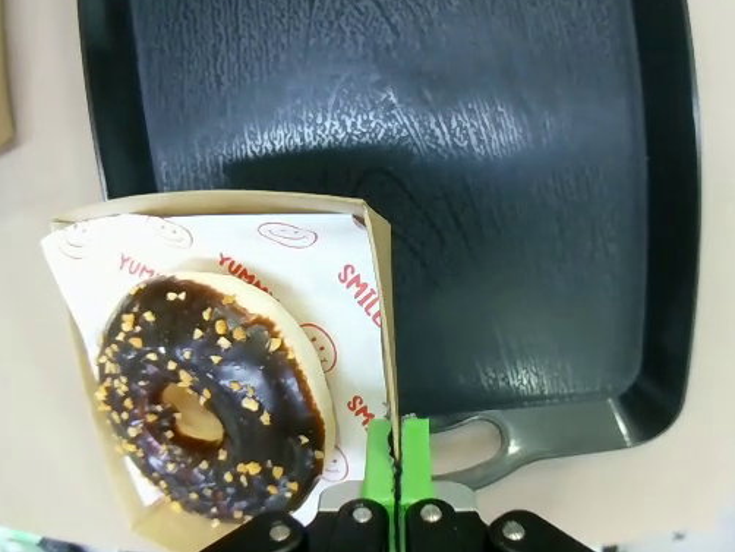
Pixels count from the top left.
Roughly how far is the spot at (529, 308) from the spot at (690, 403) in the actual scene?
(A) 22.8 cm
(B) 12.9 cm
(B)

What distance separates the spot at (529, 308) from the camera?
(A) 12.7 cm
(B) 26.4 cm
(C) 6.1 cm
(D) 3.0 cm
(B)

What depth does the camera see the spot at (703, 114) at?
(A) 48.3 cm
(B) 10.7 cm
(C) 22.7 cm
(D) 102.5 cm
(C)

The spot at (661, 135) or the spot at (690, 403), farther from camera?
(A) the spot at (661, 135)
(B) the spot at (690, 403)
(B)

